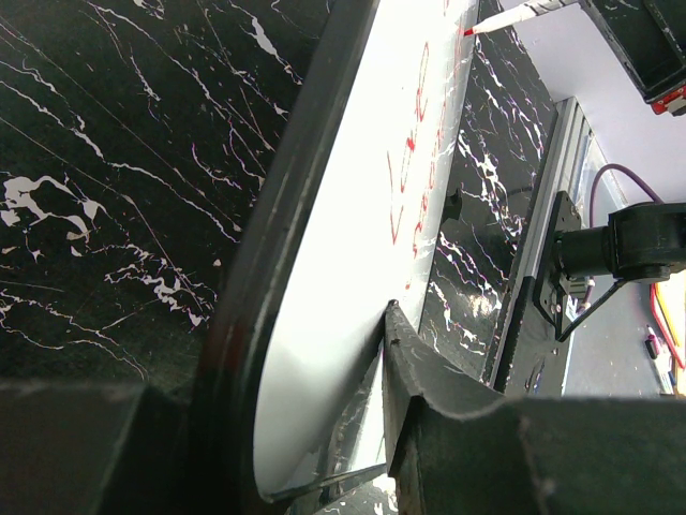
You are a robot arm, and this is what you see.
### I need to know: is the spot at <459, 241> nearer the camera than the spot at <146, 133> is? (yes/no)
No

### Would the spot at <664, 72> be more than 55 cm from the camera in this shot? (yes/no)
No

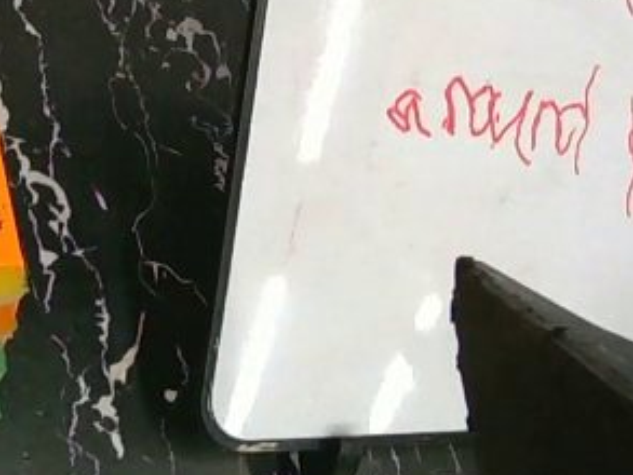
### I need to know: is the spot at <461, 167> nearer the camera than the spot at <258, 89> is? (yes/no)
No

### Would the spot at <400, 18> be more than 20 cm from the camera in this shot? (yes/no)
Yes

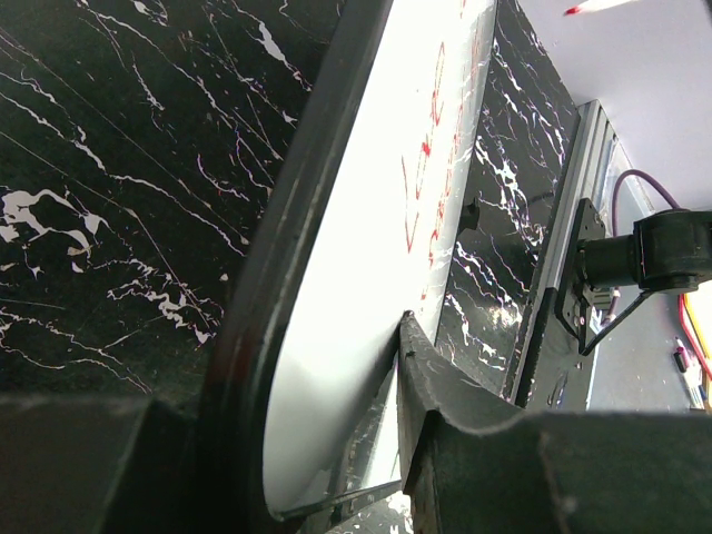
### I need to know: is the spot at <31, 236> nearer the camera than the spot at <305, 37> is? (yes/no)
Yes

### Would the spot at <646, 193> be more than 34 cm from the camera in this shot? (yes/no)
Yes

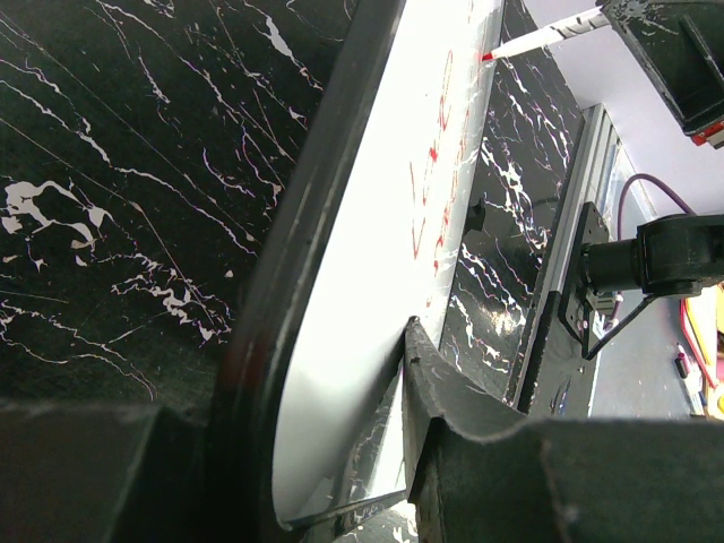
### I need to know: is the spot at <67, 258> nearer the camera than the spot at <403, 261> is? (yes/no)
No

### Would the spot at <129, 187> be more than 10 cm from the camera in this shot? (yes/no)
Yes

